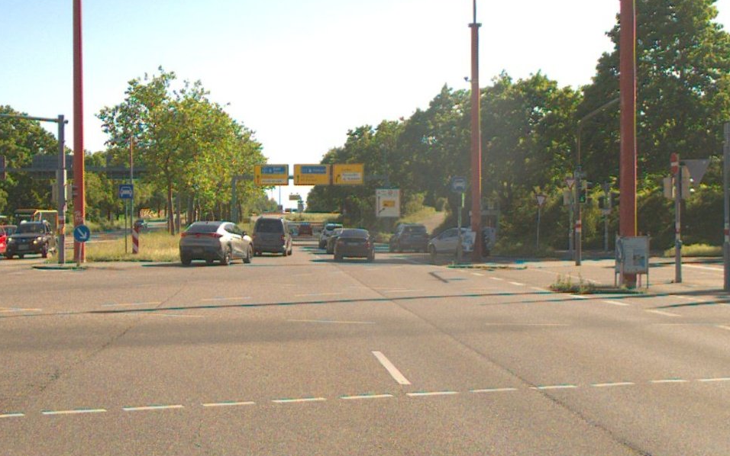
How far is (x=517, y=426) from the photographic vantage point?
997 cm

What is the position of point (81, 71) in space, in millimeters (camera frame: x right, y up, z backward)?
(-10994, 5799, -47163)

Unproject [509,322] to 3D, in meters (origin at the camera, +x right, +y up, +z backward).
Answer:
(2.29, -1.44, -19.84)

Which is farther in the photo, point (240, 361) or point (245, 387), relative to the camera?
point (240, 361)

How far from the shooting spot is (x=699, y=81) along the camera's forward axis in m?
65.1

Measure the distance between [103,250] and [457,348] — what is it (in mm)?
35759

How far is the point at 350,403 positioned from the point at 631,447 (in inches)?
108

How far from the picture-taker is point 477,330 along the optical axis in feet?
61.1

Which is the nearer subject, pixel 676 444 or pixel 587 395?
pixel 676 444

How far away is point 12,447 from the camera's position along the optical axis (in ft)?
28.4

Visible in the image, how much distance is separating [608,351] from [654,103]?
5085cm

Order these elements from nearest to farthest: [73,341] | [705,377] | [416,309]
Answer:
[705,377] → [73,341] → [416,309]

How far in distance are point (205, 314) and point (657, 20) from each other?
2042 inches

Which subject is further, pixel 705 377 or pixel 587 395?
pixel 705 377

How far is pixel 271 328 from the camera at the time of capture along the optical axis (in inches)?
728

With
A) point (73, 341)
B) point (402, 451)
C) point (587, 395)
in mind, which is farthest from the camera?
point (73, 341)

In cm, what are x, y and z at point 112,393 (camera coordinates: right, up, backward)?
(-236, -147, -1139)

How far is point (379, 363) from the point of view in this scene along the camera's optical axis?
1405 centimetres

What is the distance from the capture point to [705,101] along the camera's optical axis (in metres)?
64.8

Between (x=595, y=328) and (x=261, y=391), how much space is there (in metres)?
8.62

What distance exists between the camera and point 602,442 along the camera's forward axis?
9.27 m

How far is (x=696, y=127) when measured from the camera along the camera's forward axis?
221 ft

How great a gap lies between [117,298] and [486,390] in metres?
14.5
